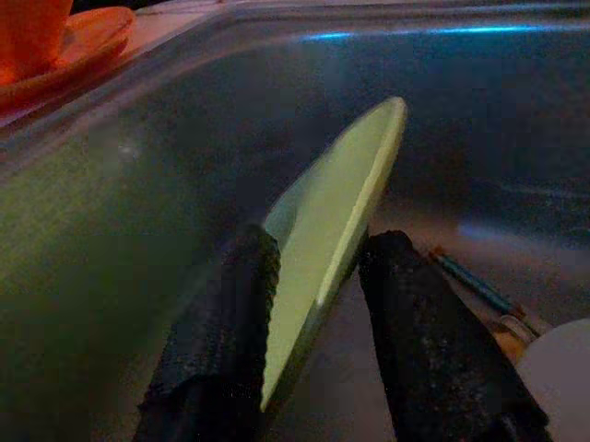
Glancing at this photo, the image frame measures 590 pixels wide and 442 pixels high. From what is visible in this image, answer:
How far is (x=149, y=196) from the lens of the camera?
0.231m

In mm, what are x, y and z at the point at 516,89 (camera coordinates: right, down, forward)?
(142, -81, 232)

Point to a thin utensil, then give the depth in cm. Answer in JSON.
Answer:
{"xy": [470, 281], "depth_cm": 29.8}

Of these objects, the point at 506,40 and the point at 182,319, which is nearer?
the point at 182,319

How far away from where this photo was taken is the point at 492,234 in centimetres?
30.1

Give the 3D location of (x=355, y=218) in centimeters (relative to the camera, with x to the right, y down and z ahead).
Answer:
(1.5, 0.0, 9.3)

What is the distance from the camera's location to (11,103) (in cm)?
21.4

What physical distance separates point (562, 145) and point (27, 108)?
0.336 metres

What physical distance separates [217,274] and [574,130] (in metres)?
0.258

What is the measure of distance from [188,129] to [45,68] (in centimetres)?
10.9

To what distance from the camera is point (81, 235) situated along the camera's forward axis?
19.5 centimetres

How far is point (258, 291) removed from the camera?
0.240ft

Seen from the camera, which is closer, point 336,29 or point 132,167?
point 132,167

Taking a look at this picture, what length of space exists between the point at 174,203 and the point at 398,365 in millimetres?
211

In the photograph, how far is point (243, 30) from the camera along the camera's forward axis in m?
0.283

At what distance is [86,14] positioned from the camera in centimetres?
31.7

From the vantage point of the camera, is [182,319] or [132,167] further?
[132,167]

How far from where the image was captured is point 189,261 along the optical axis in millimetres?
267
